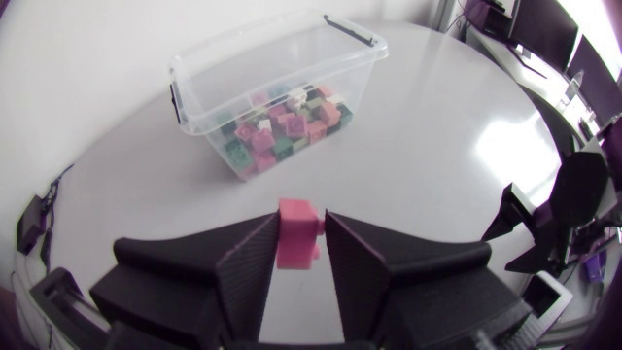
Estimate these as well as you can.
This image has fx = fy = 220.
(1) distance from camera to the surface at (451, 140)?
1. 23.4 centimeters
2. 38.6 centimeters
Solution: 2.
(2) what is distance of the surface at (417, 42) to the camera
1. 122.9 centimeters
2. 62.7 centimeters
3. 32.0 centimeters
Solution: 2.
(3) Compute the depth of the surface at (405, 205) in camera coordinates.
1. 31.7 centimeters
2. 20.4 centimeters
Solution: 1.
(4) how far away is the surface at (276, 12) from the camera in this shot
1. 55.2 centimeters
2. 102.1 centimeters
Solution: 1.
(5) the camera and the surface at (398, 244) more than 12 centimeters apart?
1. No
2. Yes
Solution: 1.
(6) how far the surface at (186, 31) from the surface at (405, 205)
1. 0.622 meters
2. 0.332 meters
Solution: 1.
